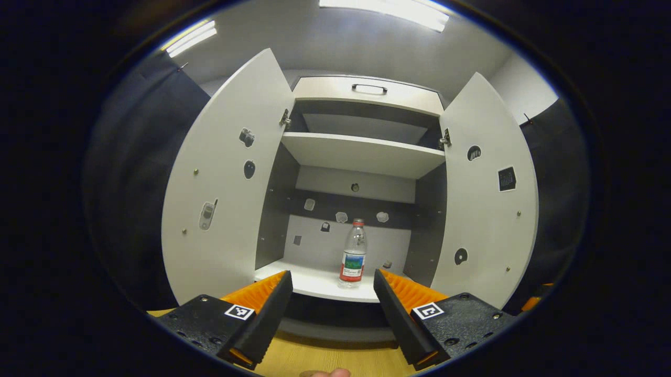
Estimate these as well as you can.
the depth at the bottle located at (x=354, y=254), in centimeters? Roughly 39.8 cm
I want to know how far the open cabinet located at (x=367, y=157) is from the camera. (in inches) Roughly 20.4 in
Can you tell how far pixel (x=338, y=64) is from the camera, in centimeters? Roughly 135.8 cm
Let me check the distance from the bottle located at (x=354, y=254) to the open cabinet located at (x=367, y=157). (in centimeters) Roughly 33.5 cm
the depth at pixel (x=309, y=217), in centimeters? Roughly 65.4 cm
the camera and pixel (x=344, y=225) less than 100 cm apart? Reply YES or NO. YES
